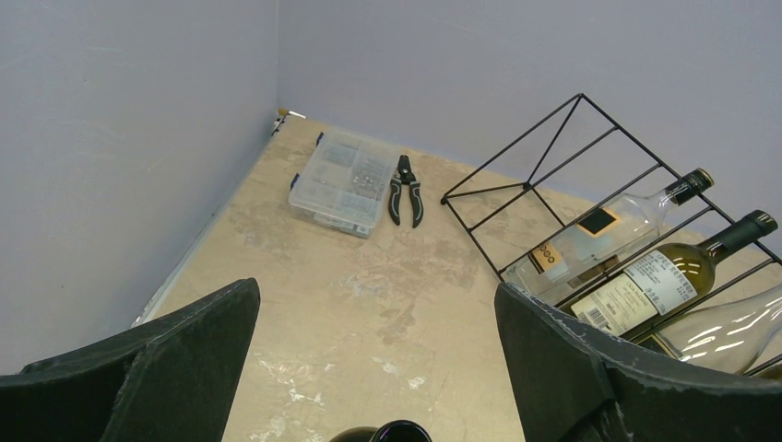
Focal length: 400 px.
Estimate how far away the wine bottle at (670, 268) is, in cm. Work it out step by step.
True span ~ 7.1 cm
Edge pixels: (658, 247), (691, 302)
Span in the image = sqrt((691 - 658)**2 + (302 - 247)**2) = 64 px
Distance from the camera = focal length * true span / span in the image = 400 * 7.1 / 64 = 44.4 cm
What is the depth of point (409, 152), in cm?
78.4
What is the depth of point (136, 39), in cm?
37.4
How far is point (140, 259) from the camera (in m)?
0.471
